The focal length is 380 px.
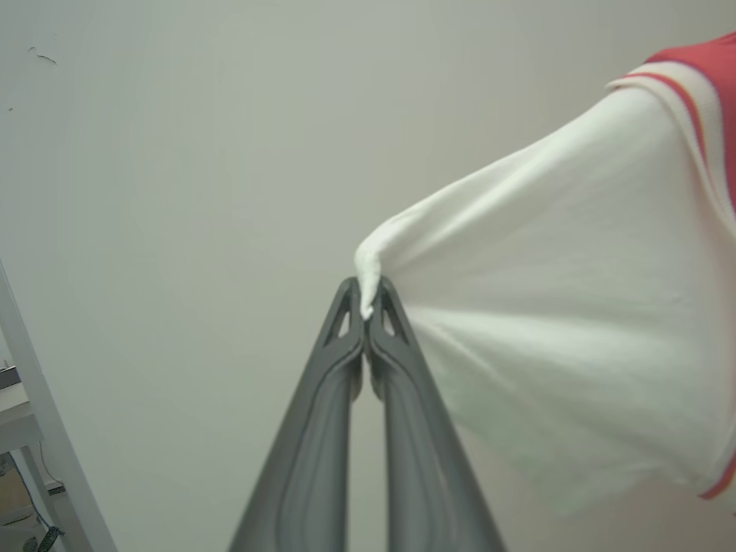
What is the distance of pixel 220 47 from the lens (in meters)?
0.32

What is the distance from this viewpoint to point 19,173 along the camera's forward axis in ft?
1.05

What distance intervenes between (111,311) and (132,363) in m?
0.06

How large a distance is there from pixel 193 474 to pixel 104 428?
10.5 cm

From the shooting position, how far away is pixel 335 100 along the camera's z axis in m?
0.30

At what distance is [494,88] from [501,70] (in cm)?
1.8

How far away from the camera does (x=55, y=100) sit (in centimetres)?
31.9

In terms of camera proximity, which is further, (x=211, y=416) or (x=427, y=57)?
(x=211, y=416)

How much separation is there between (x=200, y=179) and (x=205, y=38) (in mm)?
129

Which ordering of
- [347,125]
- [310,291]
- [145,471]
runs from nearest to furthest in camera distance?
[347,125] < [310,291] < [145,471]

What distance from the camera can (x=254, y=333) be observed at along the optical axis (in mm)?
363

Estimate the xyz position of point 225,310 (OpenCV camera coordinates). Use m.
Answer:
(-0.137, 0.033, 0.354)

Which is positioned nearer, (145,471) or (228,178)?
(228,178)

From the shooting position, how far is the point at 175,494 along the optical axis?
1.276ft

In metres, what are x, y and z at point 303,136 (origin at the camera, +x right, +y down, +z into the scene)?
(-0.052, -0.114, 0.300)

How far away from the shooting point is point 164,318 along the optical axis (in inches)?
14.06

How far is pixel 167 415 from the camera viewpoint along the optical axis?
37.6 centimetres

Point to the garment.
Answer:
(589,321)
